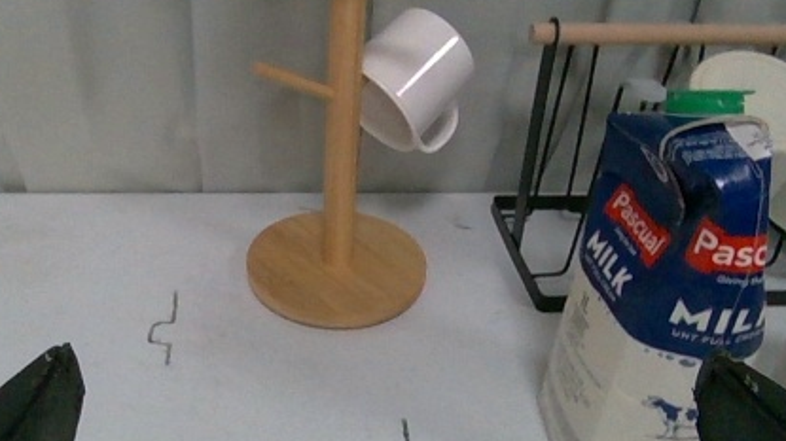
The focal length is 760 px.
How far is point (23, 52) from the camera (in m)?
0.526
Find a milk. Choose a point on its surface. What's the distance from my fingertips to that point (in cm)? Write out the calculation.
Where the fingertips would meet: at (371, 354), depth: about 10.2 cm
Milk: at (663, 299), depth: about 30.4 cm
Ahead = object depth - fingertip depth = 30.4 - 10.2 = 20.2 cm
Right of the fingertips: about 13.6 cm
Down from the fingertips: about 2.1 cm
Distance = sqrt(ahead^2 + right^2 + down^2) = sqrt(20.2^2 + 13.6^2 + 2.1^2) = 24.4 cm
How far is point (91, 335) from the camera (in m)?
0.476
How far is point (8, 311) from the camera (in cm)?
49.5
